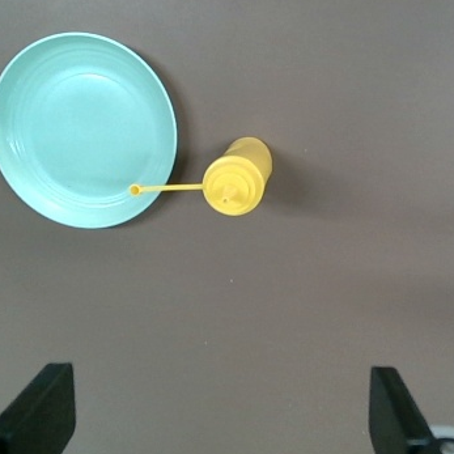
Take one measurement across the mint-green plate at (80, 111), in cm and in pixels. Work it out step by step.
Physical span ~ 19.9 cm
Opposite edges: (83, 33), (83, 227)
Span in the image = 227 - 33 = 194 px
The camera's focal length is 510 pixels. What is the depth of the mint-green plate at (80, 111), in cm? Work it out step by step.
Distance = focal length * physical span / span in the image = 510 * 19.9 / 194 = 52.3 cm
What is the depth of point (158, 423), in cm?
60.5
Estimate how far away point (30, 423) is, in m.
0.122
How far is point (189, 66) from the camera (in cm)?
51.5
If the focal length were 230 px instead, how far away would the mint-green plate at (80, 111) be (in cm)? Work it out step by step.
Distance = focal length * physical span / span in the image = 230 * 19.9 / 194 = 23.6 cm
